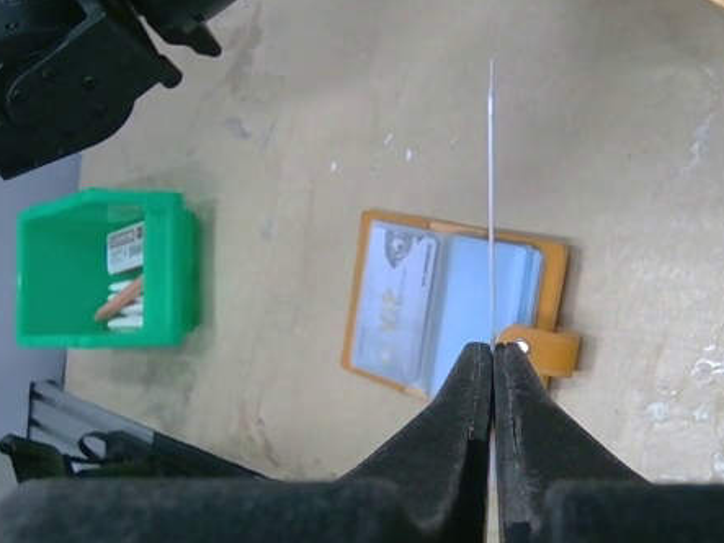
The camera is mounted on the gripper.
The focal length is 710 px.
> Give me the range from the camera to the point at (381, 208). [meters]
Approx. 0.459 m.
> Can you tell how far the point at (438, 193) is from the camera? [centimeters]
Approx. 42.3 cm.
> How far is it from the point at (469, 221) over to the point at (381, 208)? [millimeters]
Approx. 75 mm.
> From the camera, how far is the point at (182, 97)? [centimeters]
Approx. 65.3 cm.
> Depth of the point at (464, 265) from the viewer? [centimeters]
Approx. 39.0 cm.
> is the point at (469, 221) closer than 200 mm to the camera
Nope.
